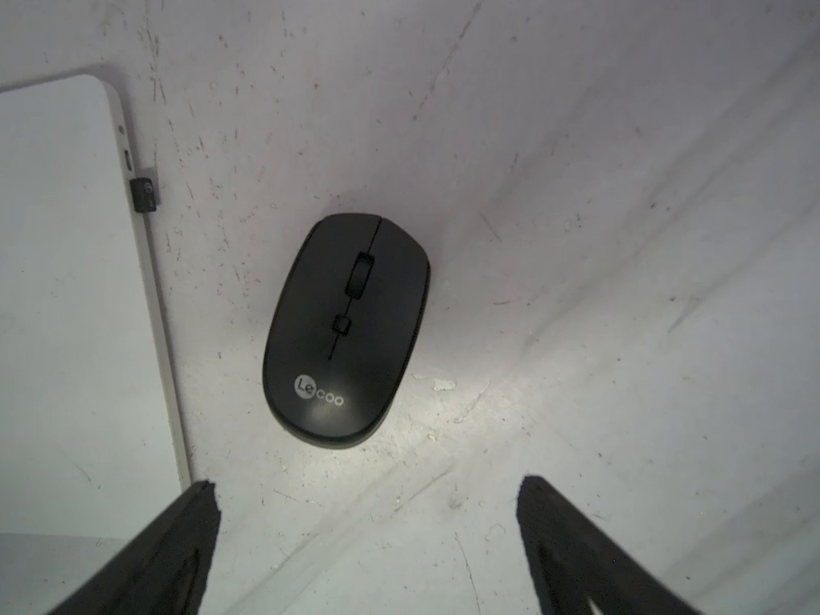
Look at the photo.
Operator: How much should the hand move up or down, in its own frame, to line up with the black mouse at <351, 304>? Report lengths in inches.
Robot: Up: 1.0 in
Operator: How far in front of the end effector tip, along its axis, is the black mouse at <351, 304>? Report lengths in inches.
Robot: Approx. 2.3 in
